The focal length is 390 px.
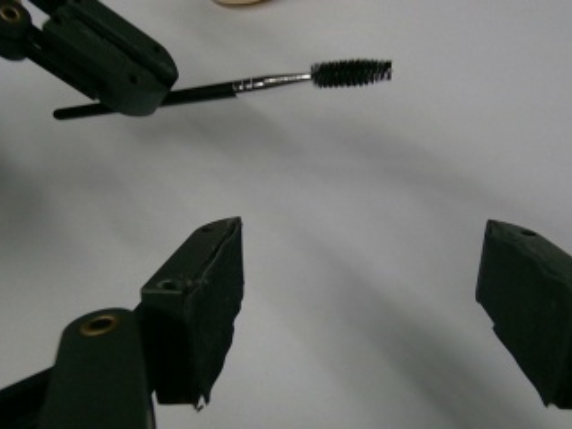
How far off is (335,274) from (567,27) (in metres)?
0.189

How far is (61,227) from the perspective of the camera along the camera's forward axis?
0.809 ft

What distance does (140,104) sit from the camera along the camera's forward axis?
0.488 feet

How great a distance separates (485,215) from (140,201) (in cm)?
18.7

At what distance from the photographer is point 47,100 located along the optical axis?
0.324 metres

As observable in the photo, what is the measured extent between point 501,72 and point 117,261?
0.762 feet

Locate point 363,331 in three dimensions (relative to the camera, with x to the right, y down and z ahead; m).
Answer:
(0.032, 0.049, 0.159)

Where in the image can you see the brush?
[302,79]

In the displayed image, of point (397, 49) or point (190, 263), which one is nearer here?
point (190, 263)

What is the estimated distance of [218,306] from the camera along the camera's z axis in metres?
0.080

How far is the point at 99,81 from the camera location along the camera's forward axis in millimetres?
143

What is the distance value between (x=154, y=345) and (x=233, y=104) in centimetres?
20.6

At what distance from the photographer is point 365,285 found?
6.62 inches

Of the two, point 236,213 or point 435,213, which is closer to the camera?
point 435,213

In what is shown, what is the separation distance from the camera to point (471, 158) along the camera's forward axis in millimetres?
181

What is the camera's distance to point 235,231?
3.64 inches

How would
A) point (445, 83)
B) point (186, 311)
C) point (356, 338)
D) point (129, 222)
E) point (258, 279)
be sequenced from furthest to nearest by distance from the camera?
point (129, 222), point (445, 83), point (258, 279), point (356, 338), point (186, 311)

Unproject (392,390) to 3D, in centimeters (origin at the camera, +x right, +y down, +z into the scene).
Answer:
(4.1, 6.7, 14.4)
